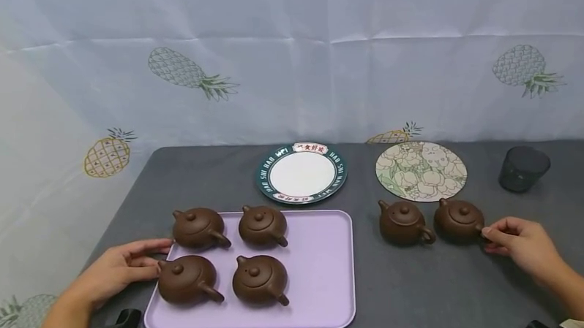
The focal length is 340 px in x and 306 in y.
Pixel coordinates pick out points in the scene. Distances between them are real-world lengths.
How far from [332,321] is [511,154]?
1.429 ft

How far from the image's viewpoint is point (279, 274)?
0.505 metres

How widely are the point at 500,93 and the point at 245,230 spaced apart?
558 mm

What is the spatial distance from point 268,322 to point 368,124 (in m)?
0.453

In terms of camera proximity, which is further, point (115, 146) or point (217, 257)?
point (115, 146)

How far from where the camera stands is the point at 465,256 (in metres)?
0.516

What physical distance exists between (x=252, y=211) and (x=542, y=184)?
1.802ft

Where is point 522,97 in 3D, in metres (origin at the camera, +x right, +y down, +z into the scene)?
(0.456, -0.148, 0.612)

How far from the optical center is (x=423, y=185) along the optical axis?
24.78 inches

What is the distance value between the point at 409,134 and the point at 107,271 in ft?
1.980

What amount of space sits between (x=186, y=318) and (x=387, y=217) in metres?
0.342

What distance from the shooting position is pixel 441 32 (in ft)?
1.738

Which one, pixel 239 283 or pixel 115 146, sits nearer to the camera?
pixel 239 283

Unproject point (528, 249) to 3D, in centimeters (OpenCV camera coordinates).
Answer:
(32.1, 13.1, 42.0)

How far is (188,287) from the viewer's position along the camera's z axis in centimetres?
50.1

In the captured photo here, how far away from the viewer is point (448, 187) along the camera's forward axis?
0.620 meters

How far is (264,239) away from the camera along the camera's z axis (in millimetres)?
560

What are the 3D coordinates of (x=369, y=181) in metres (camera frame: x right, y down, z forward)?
(0.154, 0.039, 0.656)

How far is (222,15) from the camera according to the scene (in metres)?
0.553

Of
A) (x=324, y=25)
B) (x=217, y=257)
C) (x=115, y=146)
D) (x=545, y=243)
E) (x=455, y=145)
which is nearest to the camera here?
(x=545, y=243)

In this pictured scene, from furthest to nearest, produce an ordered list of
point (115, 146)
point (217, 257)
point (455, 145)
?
point (115, 146) → point (455, 145) → point (217, 257)

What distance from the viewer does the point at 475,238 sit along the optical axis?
0.514 meters

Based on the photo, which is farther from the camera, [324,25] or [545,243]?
[324,25]
